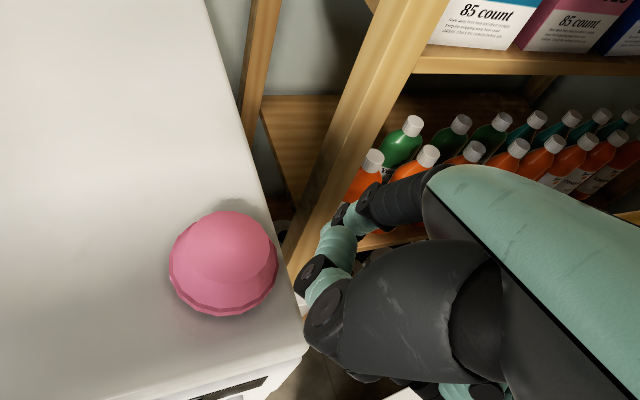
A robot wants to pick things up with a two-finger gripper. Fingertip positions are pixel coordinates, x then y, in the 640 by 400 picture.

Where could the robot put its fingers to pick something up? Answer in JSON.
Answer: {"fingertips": [[148, 259], [293, 280]]}

